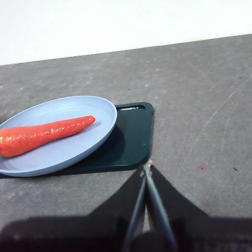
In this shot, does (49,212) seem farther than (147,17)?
No

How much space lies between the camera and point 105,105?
0.402 metres

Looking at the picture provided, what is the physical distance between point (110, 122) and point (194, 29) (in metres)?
0.475

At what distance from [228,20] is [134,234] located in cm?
71.9

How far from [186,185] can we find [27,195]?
19.6 centimetres

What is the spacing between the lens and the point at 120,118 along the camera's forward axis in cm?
40.7

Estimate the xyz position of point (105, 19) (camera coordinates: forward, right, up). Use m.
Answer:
(0.711, -0.059, 0.317)

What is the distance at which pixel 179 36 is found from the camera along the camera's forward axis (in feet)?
2.301

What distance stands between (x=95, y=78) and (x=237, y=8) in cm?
43.8

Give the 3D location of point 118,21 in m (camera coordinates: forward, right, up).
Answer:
(0.708, -0.022, 0.309)

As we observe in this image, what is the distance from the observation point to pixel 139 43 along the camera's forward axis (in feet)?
2.411

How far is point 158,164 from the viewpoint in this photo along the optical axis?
0.985 feet

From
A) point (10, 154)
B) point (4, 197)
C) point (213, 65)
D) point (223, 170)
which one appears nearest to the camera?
point (223, 170)

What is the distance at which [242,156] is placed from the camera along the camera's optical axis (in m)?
0.281

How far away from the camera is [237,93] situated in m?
0.404

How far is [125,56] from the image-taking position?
0.698 m

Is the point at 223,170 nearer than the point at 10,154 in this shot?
Yes

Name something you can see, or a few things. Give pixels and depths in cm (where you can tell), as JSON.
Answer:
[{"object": "dark green board", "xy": [129, 138], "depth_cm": 35.1}, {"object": "carrot", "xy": [43, 135], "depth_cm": 35.4}, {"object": "plate", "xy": [69, 152]}]
